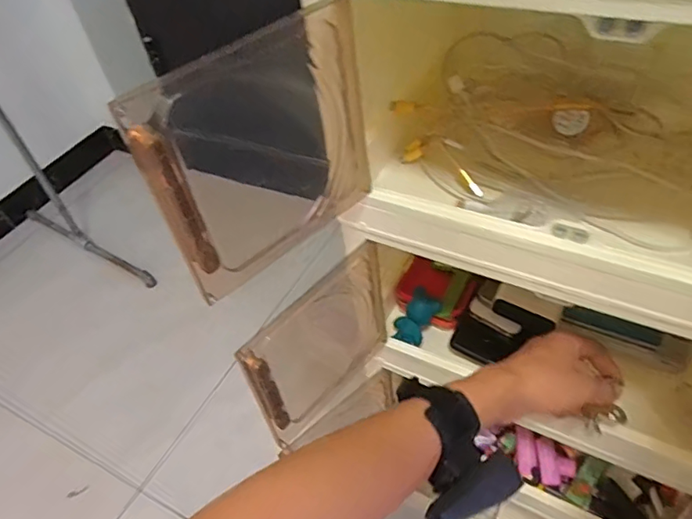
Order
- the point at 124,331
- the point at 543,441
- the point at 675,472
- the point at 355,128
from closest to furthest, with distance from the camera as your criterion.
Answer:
the point at 355,128 < the point at 675,472 < the point at 543,441 < the point at 124,331

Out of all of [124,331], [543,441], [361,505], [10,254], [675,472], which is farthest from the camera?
[10,254]

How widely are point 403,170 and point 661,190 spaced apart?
20.8 centimetres

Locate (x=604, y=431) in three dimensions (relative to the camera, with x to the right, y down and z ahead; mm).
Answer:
(232, 155, 482)

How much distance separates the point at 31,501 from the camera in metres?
0.960

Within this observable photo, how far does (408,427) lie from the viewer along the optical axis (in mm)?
372

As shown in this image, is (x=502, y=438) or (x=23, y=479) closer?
(x=502, y=438)

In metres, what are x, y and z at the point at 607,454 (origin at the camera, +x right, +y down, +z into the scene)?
(0.235, 0.176, 0.484)

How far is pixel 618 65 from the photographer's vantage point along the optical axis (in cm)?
45.7

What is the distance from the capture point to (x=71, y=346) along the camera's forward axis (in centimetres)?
126.9

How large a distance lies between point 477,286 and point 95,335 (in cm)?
100.4

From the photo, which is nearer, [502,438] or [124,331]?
[502,438]

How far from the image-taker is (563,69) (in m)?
0.466

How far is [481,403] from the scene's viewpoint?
395 millimetres

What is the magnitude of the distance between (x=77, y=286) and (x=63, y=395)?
266 mm

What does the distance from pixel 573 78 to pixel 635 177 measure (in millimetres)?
107

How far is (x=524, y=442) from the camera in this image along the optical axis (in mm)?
658

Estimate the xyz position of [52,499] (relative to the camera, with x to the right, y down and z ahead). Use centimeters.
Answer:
(-52.3, 42.8, 95.9)

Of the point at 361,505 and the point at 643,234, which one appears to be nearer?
the point at 361,505

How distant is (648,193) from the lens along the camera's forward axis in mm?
414

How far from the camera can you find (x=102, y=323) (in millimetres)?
1271

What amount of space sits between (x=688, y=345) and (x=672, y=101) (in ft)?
0.758

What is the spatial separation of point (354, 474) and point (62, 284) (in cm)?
126.2
